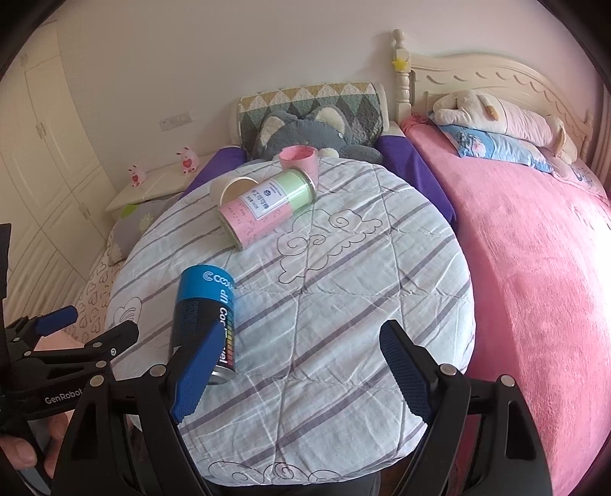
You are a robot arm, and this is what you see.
Operator: what depth is the spot at pixel (293, 329) at
[meters] Digits only.
Robot: 0.234
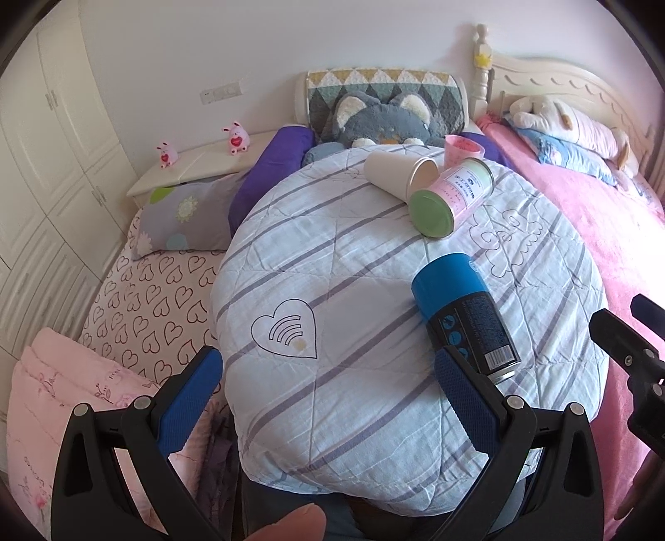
Operator: what depth is the spot at pixel (318, 438) at
[meters] Digits only.
Robot: 0.179
